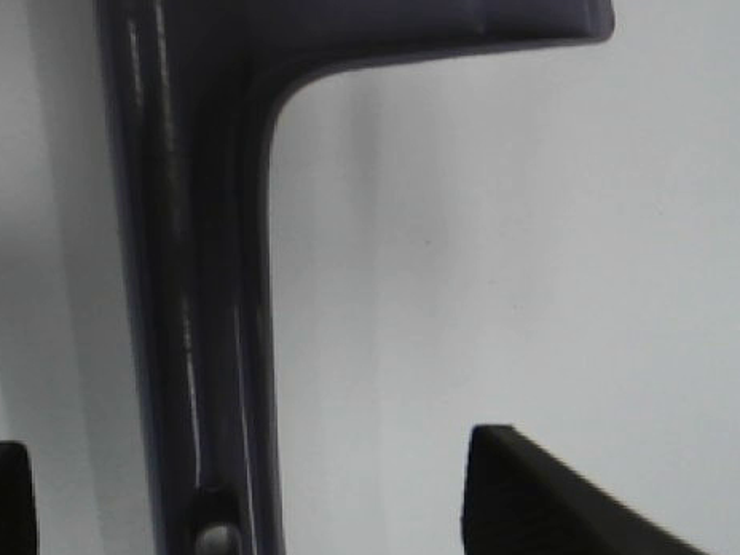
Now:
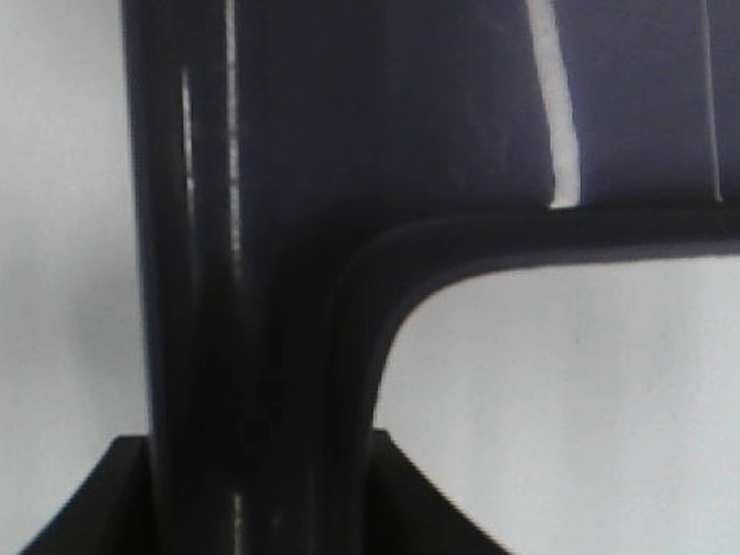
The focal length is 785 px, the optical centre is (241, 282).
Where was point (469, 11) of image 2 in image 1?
out of view
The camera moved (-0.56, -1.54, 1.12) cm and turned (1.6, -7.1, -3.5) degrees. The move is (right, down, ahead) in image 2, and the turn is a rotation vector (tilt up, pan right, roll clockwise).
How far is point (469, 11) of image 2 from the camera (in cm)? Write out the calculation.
Match in image 1: out of view, so can't triangulate
Depth ≈ 14.0 cm
